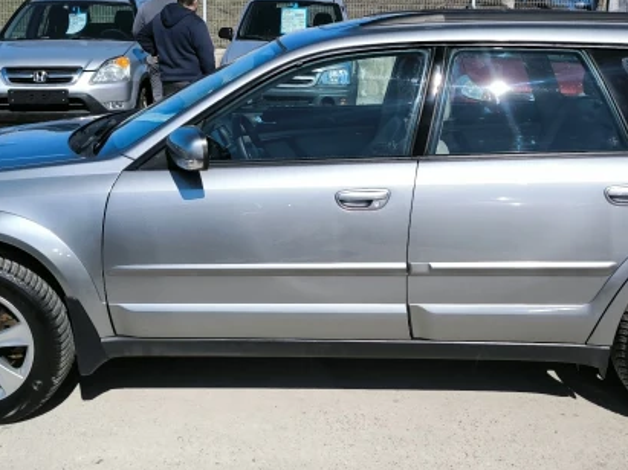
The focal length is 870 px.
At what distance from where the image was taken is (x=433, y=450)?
11.2 feet

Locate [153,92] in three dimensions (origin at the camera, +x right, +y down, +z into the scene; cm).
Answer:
(-160, -143, 863)

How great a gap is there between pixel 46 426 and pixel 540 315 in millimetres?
2014

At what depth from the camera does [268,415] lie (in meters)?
3.68

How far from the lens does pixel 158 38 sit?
808cm

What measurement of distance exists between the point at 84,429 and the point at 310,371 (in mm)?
1033

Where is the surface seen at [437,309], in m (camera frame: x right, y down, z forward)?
(0.48, 0.28, 3.40)

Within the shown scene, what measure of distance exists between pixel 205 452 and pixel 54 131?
67.6 inches

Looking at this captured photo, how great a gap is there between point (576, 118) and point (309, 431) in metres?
1.64

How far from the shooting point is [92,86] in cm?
859

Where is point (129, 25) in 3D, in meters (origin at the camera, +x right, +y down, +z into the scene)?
(-2.12, -2.41, 9.85)

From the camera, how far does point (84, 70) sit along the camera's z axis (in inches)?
340

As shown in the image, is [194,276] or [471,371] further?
[471,371]

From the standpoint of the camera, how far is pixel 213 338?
138 inches

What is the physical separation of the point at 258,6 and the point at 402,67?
7.57 m

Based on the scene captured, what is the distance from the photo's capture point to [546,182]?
10.7 ft

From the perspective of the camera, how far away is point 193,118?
3443 millimetres

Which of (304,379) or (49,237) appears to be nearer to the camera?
(49,237)

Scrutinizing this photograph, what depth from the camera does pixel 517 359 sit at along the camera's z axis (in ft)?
11.6

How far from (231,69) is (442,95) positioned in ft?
3.23

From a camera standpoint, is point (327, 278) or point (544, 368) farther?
point (544, 368)
